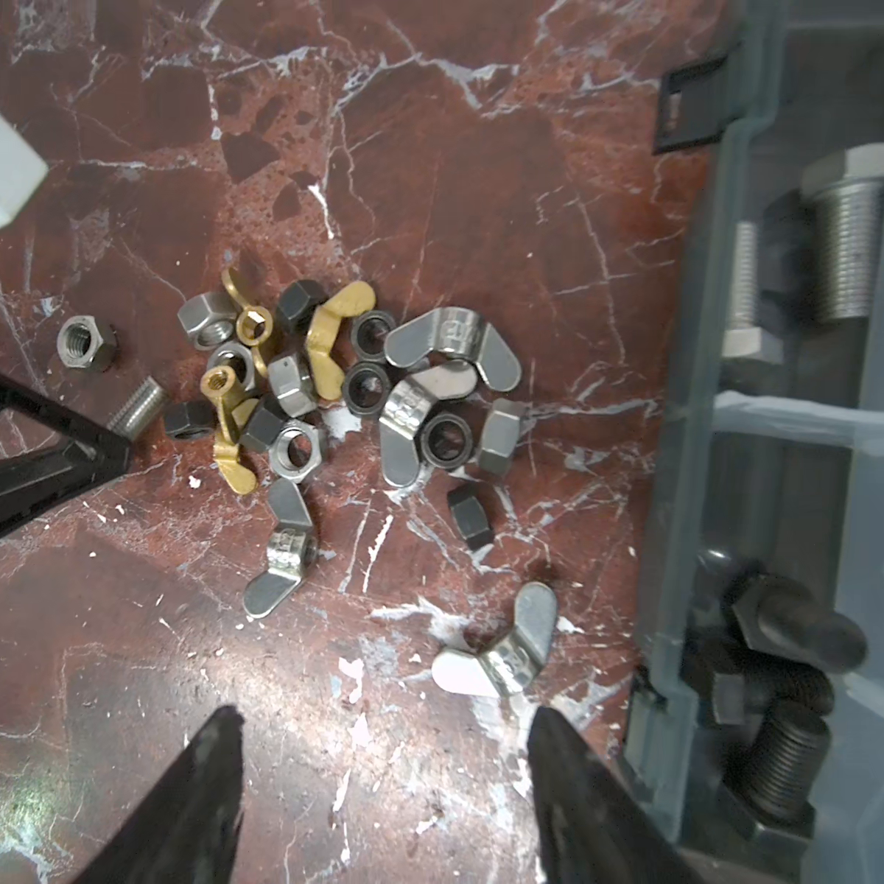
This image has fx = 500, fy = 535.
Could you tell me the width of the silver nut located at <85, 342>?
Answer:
about 3.0 centimeters
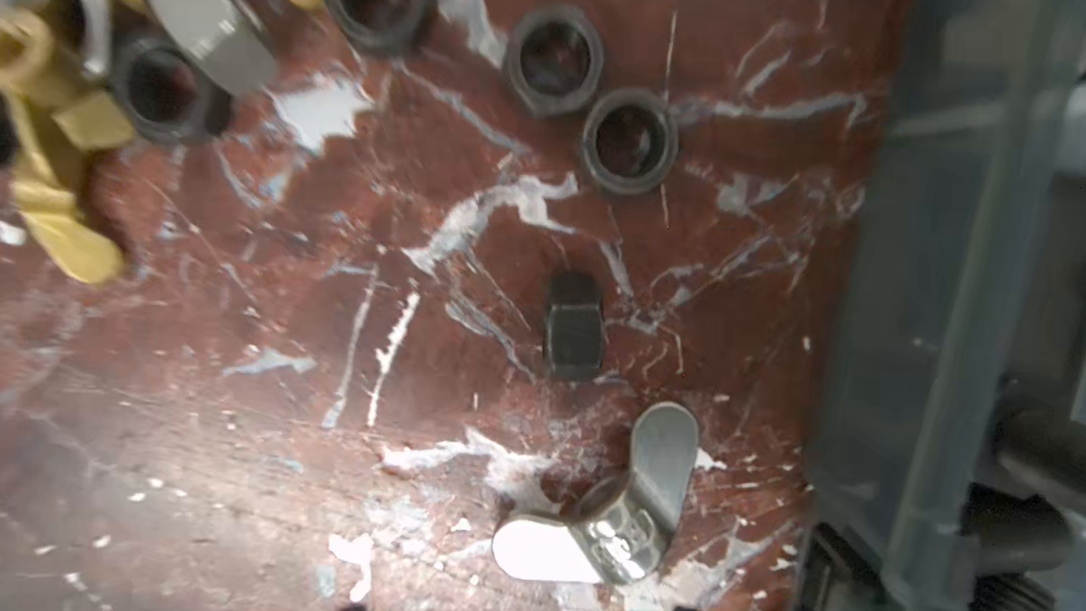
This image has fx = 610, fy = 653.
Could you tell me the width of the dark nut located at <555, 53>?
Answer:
about 2.1 centimeters
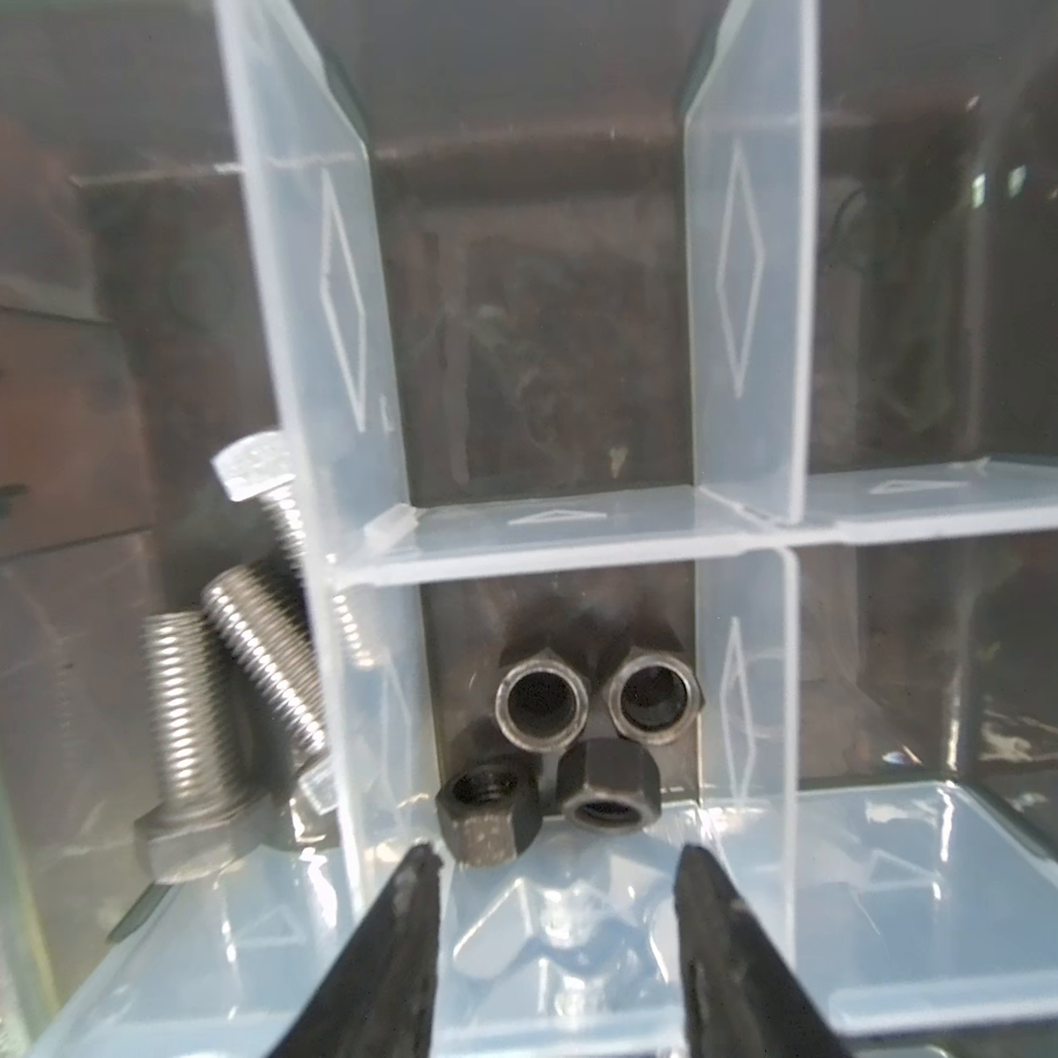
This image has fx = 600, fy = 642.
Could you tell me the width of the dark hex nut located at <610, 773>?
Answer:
about 2.3 centimeters
